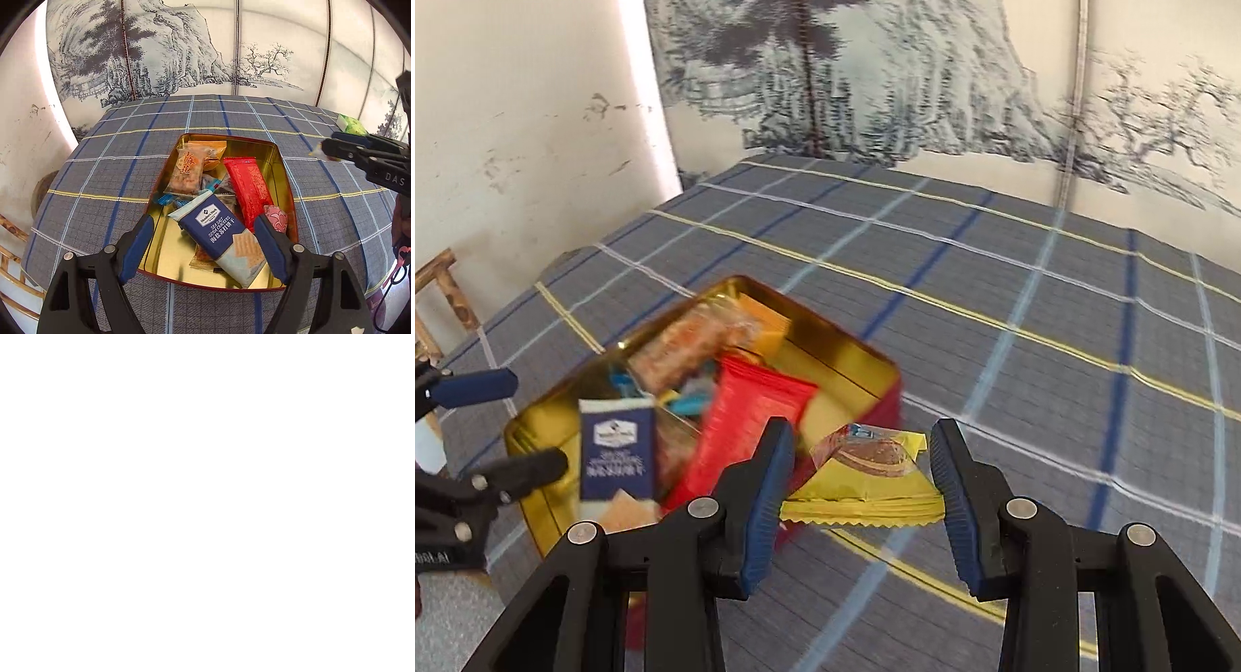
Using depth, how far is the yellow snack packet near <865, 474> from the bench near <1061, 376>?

The segment joining the yellow snack packet near <865, 474> and the bench near <1061, 376> has a length of 24.9 cm.

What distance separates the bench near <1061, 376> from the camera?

The bench near <1061, 376> has a depth from the camera of 28.6 cm.

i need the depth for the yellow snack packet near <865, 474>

Along the camera's viewing axis, the yellow snack packet near <865, 474> is 10.3 cm out.

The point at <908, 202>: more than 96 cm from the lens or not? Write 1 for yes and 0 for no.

0

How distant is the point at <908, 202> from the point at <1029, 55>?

The vector from the point at <1029, 55> to the point at <908, 202> has a length of 32.8 cm.

